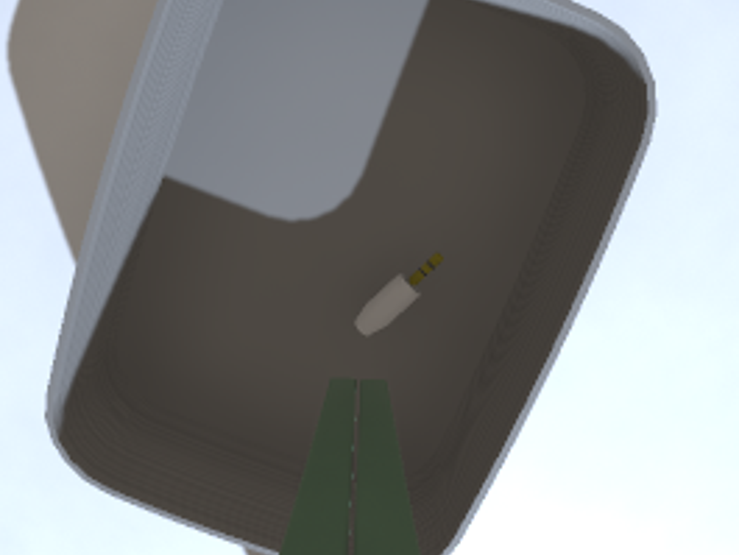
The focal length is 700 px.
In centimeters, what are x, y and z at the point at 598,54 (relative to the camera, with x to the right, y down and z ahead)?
(6.7, -6.3, 18.9)

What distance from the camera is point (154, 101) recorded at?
18.6 cm

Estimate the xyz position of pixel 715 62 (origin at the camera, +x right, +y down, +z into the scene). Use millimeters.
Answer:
(123, -72, 219)

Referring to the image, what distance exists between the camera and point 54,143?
230mm

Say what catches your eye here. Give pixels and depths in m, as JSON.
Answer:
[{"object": "bin", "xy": [322, 199], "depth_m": 0.232}, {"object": "plug", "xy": [394, 299], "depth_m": 0.231}]

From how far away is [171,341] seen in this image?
248 millimetres

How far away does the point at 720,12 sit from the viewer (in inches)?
8.40

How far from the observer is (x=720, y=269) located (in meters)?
0.241

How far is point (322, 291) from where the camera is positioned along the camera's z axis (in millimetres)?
241

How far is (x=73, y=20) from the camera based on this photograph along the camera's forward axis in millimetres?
217

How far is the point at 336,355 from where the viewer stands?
9.77 inches
